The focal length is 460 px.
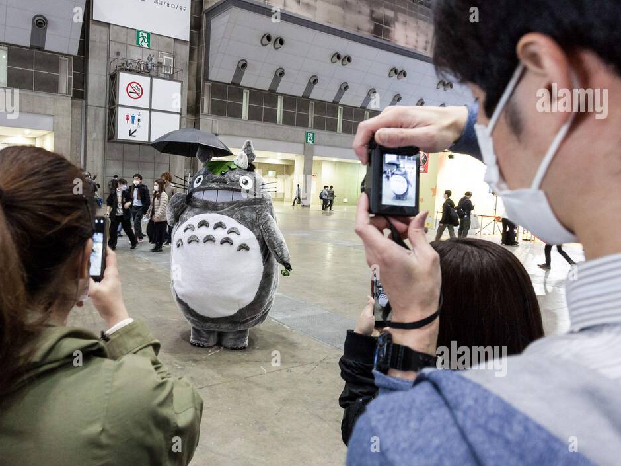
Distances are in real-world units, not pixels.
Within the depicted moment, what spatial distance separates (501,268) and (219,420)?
205cm

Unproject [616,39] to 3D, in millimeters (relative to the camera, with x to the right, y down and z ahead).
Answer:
(310, -198, 490)

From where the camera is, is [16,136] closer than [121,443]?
No

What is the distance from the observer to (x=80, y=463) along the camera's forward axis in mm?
875

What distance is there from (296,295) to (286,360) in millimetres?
2155

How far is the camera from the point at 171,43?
61.2ft

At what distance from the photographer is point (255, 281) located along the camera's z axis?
3.87 metres

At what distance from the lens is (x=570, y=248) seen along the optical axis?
37.5 ft

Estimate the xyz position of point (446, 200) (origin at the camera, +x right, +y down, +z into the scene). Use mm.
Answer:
(3537, -855, 12360)

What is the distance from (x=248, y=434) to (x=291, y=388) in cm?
68

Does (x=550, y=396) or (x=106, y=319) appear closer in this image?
(x=550, y=396)

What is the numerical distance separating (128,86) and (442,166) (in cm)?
1175

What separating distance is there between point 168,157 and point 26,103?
5.64 m

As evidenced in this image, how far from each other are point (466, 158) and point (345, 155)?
11.5 meters

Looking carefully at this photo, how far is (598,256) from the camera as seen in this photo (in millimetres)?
540

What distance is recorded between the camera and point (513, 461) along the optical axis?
1.30ft

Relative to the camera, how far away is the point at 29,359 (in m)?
0.88

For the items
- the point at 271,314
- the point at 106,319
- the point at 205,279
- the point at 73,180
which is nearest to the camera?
the point at 73,180

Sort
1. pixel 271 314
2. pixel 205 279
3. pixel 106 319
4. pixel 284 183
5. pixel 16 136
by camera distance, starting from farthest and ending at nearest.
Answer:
pixel 284 183 → pixel 16 136 → pixel 271 314 → pixel 205 279 → pixel 106 319

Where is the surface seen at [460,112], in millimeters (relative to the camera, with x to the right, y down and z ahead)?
(396, -323, 1254)

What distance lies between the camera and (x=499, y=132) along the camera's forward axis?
639mm

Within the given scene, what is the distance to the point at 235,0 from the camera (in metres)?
18.0

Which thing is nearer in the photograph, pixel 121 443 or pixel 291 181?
pixel 121 443
